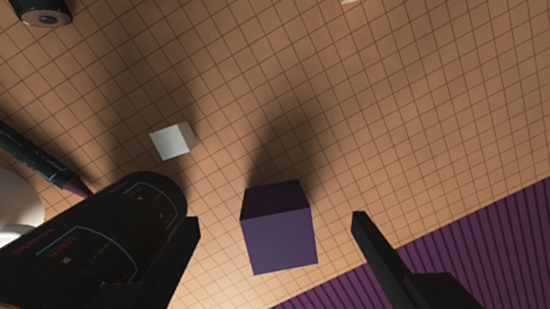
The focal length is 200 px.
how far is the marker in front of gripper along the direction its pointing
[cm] 2.9 cm
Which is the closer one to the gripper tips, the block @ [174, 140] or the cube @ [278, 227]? The cube
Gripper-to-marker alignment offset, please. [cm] Left 18.1 cm / up 3.7 cm
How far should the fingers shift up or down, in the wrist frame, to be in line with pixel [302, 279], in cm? Down 10.7 cm
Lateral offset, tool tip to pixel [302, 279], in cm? Right 3.1 cm
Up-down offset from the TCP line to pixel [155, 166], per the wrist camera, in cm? Up 2.7 cm
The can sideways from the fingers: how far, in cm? Left 8.8 cm
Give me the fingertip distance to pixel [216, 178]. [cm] 7.1 cm
